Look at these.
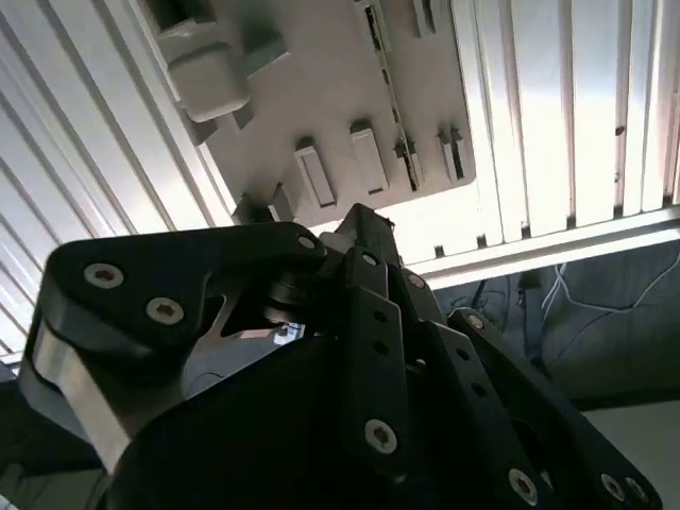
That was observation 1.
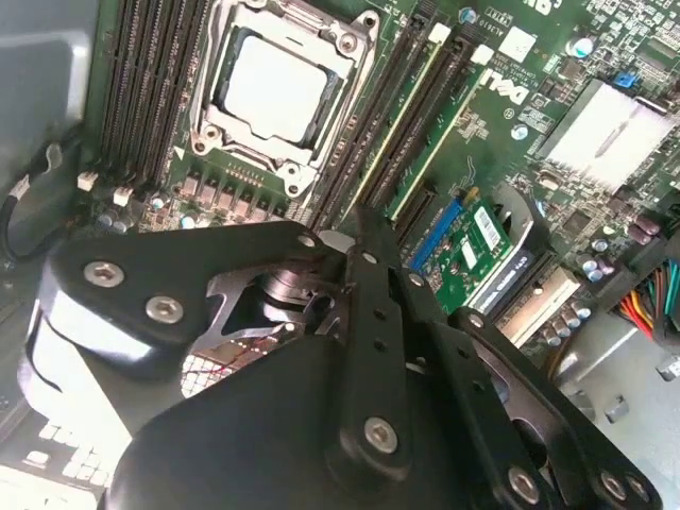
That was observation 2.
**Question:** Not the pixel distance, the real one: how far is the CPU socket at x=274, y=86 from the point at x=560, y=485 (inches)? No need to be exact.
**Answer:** 8 in.

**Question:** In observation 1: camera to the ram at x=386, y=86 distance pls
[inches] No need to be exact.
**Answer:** 12 in.

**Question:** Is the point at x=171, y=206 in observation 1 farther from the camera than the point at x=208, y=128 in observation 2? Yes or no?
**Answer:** Yes.

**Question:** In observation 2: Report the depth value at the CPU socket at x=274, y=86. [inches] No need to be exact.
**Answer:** 8 in.

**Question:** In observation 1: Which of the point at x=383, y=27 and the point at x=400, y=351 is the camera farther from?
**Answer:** The point at x=383, y=27.

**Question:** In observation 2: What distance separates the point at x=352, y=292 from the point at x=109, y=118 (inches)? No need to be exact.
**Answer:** 8 in.

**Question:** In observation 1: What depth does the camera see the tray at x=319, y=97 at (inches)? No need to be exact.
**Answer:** 13 in.

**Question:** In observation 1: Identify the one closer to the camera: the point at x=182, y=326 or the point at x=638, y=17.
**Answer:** The point at x=182, y=326.

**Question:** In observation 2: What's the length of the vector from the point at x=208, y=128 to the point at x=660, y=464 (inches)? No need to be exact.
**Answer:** 11 in.

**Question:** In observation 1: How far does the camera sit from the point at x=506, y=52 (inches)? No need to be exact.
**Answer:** 12 in.

